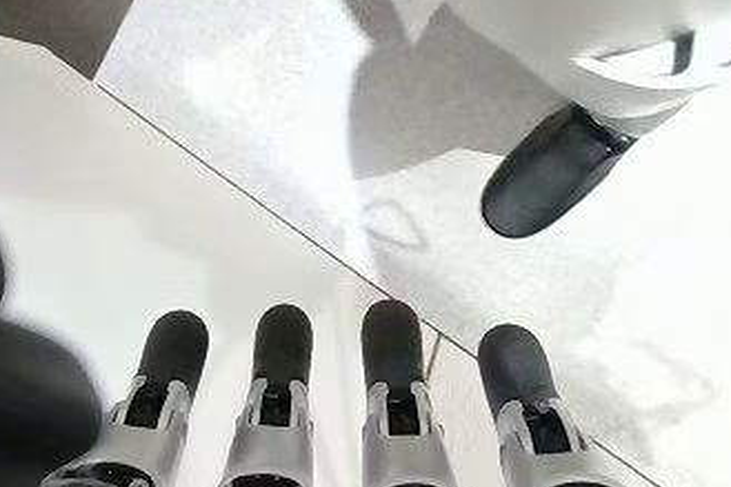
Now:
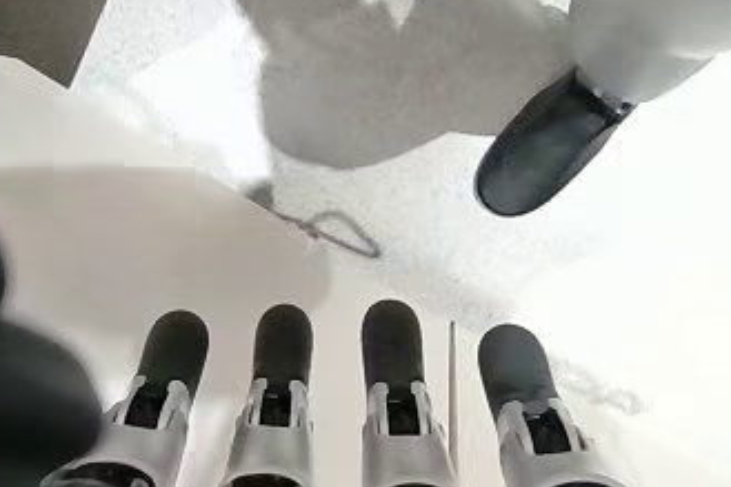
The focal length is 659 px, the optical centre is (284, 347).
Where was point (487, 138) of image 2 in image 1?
[495, 158]
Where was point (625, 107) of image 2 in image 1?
[627, 138]
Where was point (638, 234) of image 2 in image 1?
[636, 266]
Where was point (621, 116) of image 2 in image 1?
[625, 144]
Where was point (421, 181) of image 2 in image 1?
[426, 194]
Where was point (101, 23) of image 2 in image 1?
[128, 16]
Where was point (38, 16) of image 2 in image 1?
[69, 7]
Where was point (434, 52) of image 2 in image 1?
[448, 69]
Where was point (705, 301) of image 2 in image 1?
[698, 337]
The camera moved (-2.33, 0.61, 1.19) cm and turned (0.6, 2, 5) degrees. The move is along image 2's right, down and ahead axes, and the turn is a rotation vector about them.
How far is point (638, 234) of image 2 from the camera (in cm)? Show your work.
Match in image 1: (636, 266)
Lens distortion: small
Without the rotation = (636, 266) rotated by (-0.6, -2, -5) degrees = (599, 246)
Disparity in x = 599 - 638 = -39 px
Pixels from centre = 599 - 284 = 315 px
Depth = (focal length * move right - pixels from centre * move ahead) / disparity = (659 * (-2.33) - 315 * 1.19) / (-39) = (-1535.47 - 374.85) / (-39) = -1910.32 / (-39) = 49.0 cm
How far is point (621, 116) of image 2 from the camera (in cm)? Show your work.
Match in image 1: (625, 144)
Lens distortion: small
Without the rotation = (625, 144) rotated by (-0.6, -2, -5) degrees = (577, 127)
Disparity in x = 577 - 621 = -44 px
Pixels from centre = 577 - 284 = 293 px
Depth = (focal length * move right - pixels from centre * move ahead) / disparity = (659 * (-2.33) - 293 * 1.19) / (-44) = (-1535.47 - 348.67) / (-44) = -1884.14 / (-44) = 42.8 cm
